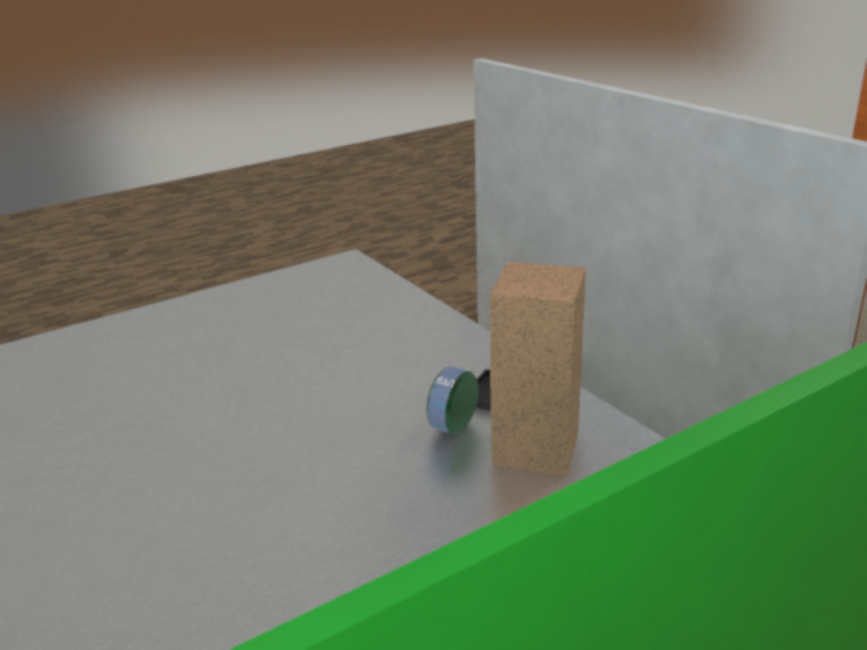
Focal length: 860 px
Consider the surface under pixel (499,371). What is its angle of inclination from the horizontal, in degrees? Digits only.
90
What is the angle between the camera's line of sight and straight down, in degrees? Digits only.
63
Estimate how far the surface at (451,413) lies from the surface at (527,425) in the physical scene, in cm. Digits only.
11
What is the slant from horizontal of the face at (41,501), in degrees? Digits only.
0
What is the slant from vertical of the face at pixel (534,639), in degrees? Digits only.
0
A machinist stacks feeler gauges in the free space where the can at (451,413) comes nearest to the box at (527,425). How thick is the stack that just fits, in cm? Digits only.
4
